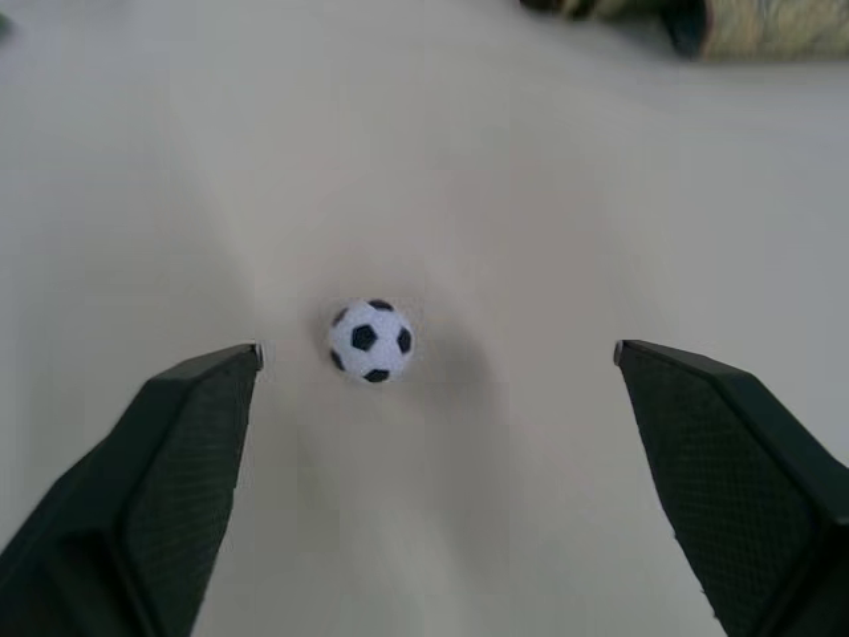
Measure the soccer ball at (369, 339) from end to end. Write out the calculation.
Physical size ≈ 2.3 cm
Edge pixels: (333, 321), (409, 359)
Apparent size = √((409 − 333)² + (359 − 321)²) = 85 px
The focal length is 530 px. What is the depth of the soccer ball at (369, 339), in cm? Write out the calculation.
Depth = focal length × physical size ÷ apparent size = 530 × 2.3 ÷ 85 = 14.3 cm
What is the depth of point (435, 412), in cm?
13.9
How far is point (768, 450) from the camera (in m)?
0.06
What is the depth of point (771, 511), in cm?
6.1
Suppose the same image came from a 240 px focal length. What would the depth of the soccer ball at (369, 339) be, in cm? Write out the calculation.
Depth = focal length × physical size ÷ apparent size = 240 × 2.3 ÷ 85 = 6.5 cm
